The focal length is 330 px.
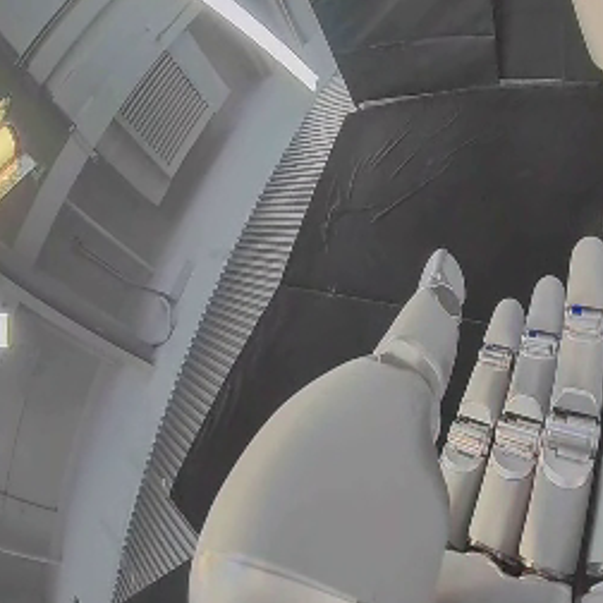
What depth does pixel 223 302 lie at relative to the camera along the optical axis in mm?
1547

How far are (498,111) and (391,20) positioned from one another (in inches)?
20.93

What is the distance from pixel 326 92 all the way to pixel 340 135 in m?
0.725

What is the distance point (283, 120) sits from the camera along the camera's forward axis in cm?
219.3

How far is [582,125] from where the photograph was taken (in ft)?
2.224

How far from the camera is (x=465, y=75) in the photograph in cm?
104.5

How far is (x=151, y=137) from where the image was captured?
2026 millimetres

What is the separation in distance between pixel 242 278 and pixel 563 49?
59.99 inches

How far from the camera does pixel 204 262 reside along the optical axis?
185.7 cm

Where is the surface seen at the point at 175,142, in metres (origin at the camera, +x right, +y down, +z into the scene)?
(-0.897, -0.874, 2.155)

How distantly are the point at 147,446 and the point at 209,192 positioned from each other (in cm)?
127.5

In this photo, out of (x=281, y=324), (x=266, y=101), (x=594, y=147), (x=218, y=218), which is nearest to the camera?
(x=594, y=147)

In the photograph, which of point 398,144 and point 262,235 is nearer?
point 398,144

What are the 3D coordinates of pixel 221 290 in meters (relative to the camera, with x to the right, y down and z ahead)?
(-0.398, -0.047, 1.616)

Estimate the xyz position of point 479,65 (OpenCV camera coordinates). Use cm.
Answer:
(60.9, -74.8, 98.7)

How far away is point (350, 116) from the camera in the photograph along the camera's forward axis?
1.476 m

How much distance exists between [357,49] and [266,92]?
1.329m

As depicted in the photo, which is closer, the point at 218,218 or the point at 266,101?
the point at 218,218

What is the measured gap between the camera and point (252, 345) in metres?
1.148

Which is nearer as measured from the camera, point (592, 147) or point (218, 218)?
point (592, 147)

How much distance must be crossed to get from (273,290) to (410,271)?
0.616 metres

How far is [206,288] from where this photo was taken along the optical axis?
1.726m

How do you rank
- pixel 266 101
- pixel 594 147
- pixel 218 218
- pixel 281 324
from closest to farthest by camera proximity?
pixel 594 147 < pixel 281 324 < pixel 218 218 < pixel 266 101
